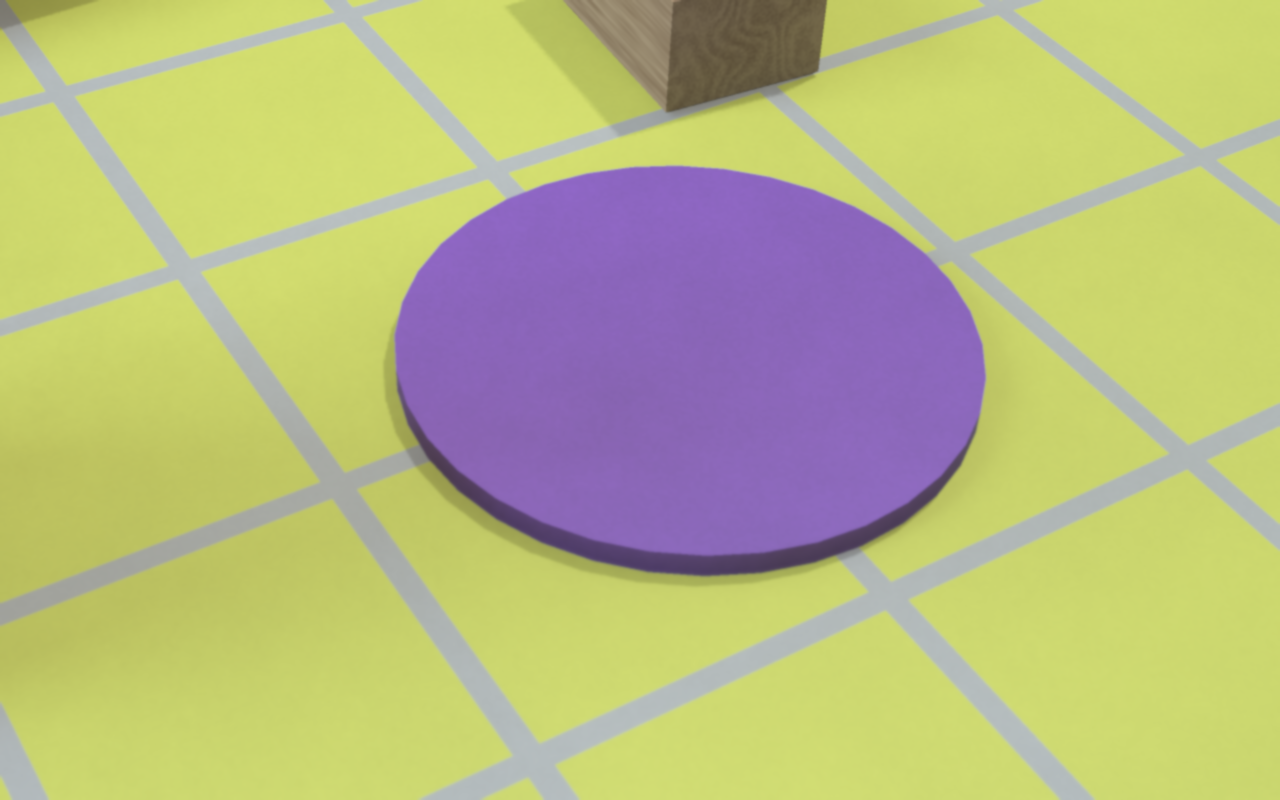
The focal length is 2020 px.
Query: Find the distance between the coaster at (x=689, y=370) and the camera. Roughly is fine.
Result: 11 in
Query: Let me check the distance from point (x=802, y=447) to point (x=1024, y=674). Roughly is fine.
Result: 2 in
Query: Relative to the camera, is point (x=398, y=72) farther off than point (x=1024, y=674)? Yes or no?
Result: Yes
Query: Camera distance of point (x=735, y=560)? Roughly is fine.
Result: 10 in
Query: If I drew a straight line from point (x=465, y=359) to point (x=398, y=72), how long would it be? Roughly is fine.
Result: 3 in
Query: As seen in the photo, which lies farther from the camera: point (x=613, y=750) or point (x=465, y=359)?
Result: Point (x=465, y=359)
